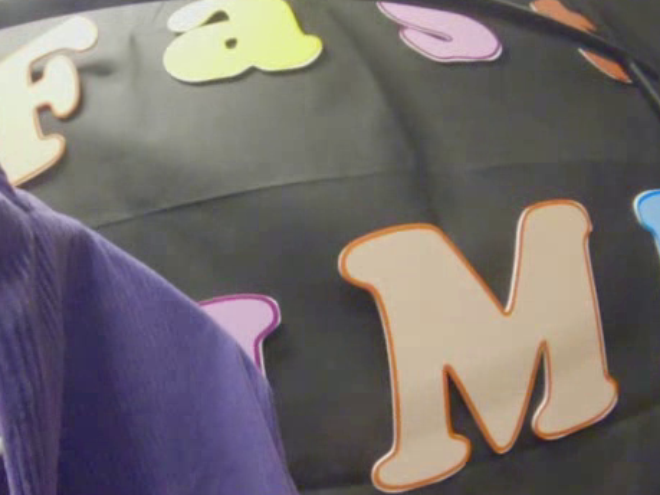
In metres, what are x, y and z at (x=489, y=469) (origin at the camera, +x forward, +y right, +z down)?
(0.447, 0.208, 0.254)

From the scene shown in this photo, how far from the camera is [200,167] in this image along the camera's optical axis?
53.8cm

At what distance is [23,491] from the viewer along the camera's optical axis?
0.257ft

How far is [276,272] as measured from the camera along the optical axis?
0.49 meters

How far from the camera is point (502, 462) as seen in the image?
451mm

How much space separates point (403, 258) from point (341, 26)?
0.44 metres

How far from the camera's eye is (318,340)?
1.555ft

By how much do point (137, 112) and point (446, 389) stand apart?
547 mm

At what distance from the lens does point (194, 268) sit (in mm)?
489

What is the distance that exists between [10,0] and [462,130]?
1.844ft

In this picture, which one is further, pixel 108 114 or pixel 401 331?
pixel 108 114

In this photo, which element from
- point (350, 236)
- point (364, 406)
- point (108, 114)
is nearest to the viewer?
point (364, 406)

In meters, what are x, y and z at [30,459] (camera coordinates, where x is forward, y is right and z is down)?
(0.082, -0.069, 0.059)

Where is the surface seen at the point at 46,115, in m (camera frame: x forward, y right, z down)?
(0.564, -0.389, -0.242)

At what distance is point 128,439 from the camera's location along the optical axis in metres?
0.13

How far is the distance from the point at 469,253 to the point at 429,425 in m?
0.21

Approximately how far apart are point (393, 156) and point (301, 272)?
206 millimetres

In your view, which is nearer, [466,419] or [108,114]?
[466,419]

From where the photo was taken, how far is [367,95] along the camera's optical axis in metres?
0.60

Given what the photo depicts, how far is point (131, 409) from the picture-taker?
13.2cm

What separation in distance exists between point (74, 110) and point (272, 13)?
14.49 inches

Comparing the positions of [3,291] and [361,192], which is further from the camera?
[361,192]

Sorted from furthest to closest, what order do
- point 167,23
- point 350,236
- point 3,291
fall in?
point 167,23 > point 350,236 > point 3,291
